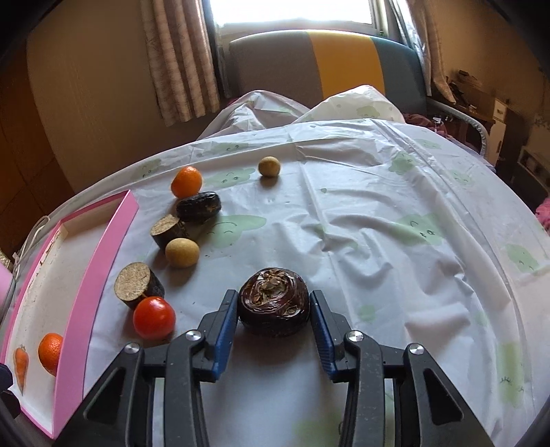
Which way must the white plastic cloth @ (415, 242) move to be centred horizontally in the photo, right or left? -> left
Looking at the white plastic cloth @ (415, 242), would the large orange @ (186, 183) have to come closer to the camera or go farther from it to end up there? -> closer
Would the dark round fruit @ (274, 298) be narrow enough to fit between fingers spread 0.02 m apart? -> No
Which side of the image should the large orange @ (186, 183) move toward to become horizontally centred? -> right
